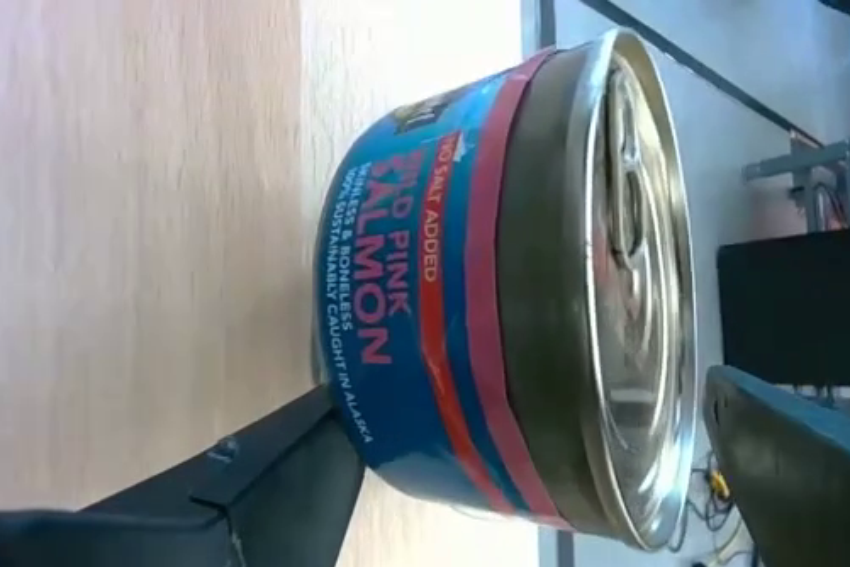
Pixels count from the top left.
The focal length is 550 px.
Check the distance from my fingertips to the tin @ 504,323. Approx. 40 millimeters.
